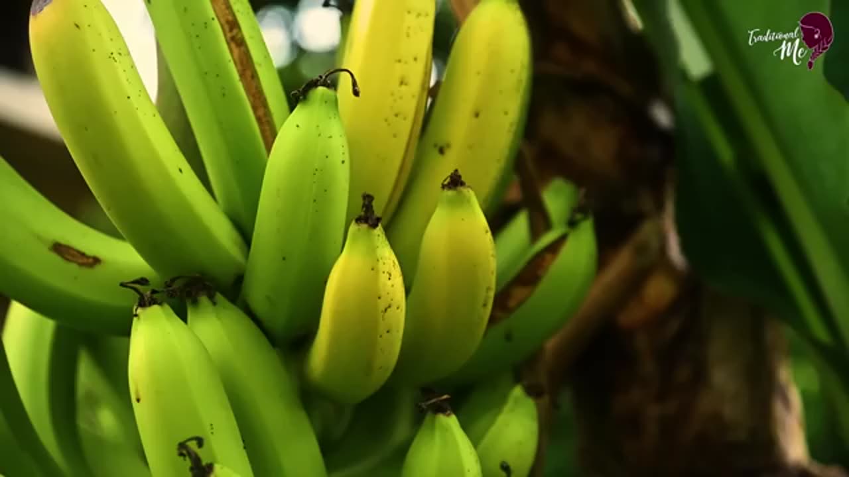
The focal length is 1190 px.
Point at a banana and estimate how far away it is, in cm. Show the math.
Location: (298, 217)
Endpoints: (278, 344), (329, 72)
Size in the image = sqrt((329 - 278)^2 + (344 - 72)^2) = 277 px
Real size ≈ 10.0 cm
Distance from the camera = focal length * real size / size in the image = 1190 * 10.0 / 277 = 43.0 cm
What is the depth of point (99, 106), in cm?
41.3
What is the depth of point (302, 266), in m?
0.434
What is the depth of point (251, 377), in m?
0.435
